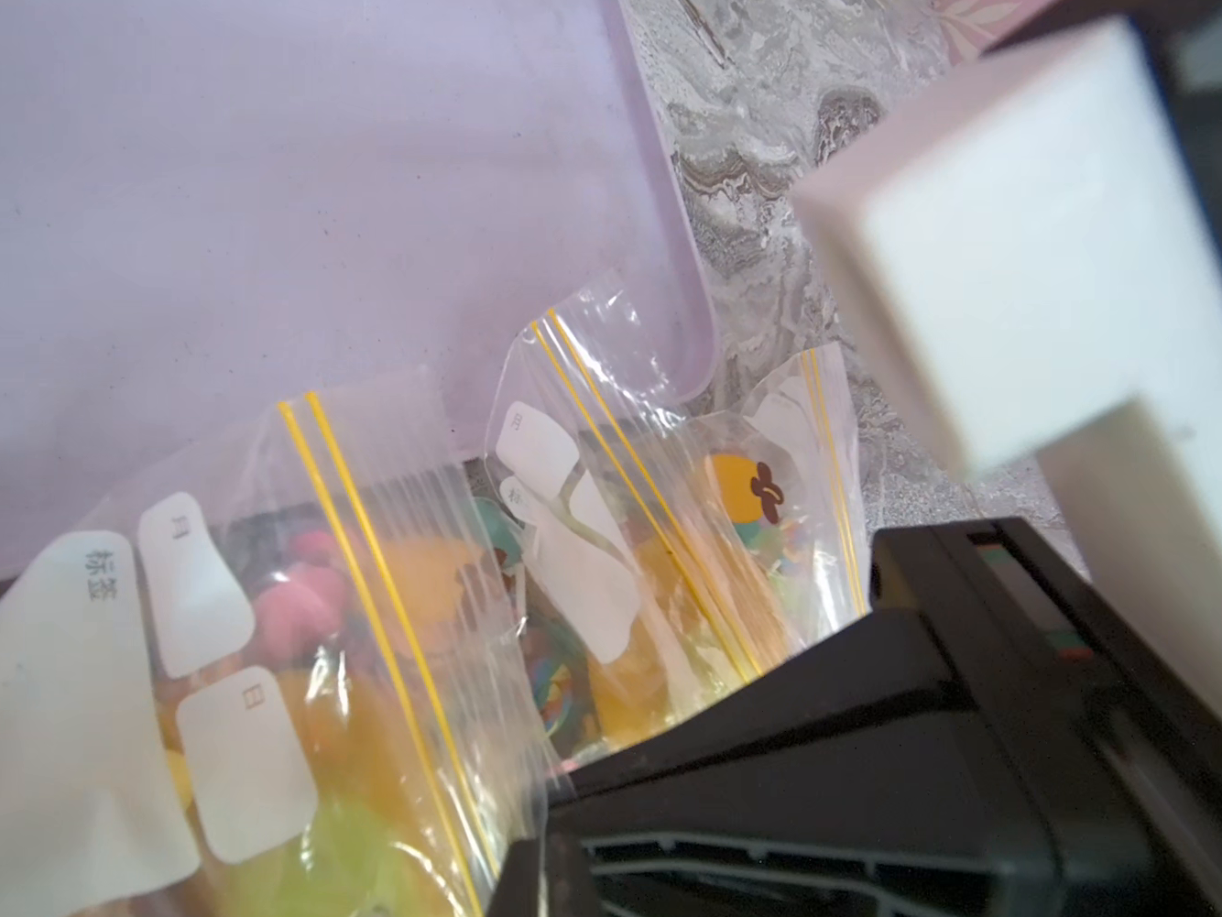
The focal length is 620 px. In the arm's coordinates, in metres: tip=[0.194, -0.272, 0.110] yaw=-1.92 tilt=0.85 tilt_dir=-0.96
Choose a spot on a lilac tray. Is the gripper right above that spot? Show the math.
Lilac tray: at (67, 215)
Spot straight below the gripper: (470, 826)
Error right in the image ≈ -0.081 m
Error up in the image ≈ 0.133 m
Image right, in the arm's axes = (cos(yaw), sin(yaw)) = (cos(-1.92), sin(-1.92)) = (-0.342, -0.940)
Image up, in the arm's axes = (-sin(yaw), cos(yaw)) = (0.940, -0.342)
Move = error right * image right + error up * image up = -0.081 * (-0.342, -0.940) + 0.133 * (0.940, -0.342) = (0.153, 0.031) m
New position = tip + move = (0.194, -0.272) + (0.153, 0.031) = (0.347, -0.241) m
Distance to move = sqrt(0.153^2 + 0.031^2) = 0.156 m
Lined up (within 0.02 m)? 0.156 >= 0.02, so no
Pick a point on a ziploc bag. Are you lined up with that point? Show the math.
Ziploc bag: at (49, 818)
Spot straight below the gripper: (470, 826)
Error right in the image ≈ -0.065 m
Error up in the image ≈ 0.008 m
Image right, in the arm's axes = (cos(yaw), sin(yaw)) = (cos(-1.92), sin(-1.92)) = (-0.342, -0.940)
Image up, in the arm's axes = (-sin(yaw), cos(yaw)) = (0.940, -0.342)
Move = error right * image right + error up * image up = -0.065 * (-0.342, -0.940) + 0.008 * (0.940, -0.342) = (0.030, 0.058) m
New position = tip + move = (0.194, -0.272) + (0.030, 0.058) = (0.224, -0.214) m
Distance to move = sqrt(0.030^2 + 0.058^2) = 0.065 m
Lined up (within 0.02 m)? 0.065 >= 0.02, so no
